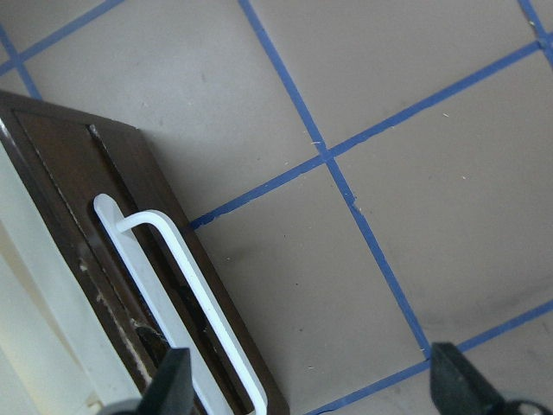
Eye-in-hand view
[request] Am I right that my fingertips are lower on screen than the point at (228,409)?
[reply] nope
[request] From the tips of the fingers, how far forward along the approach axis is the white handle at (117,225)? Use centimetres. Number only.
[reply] 10.1
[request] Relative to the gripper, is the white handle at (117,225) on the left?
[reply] yep
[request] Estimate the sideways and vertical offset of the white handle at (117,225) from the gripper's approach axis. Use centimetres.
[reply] 11.5 left, 3.8 up
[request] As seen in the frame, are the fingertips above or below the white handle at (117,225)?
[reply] below
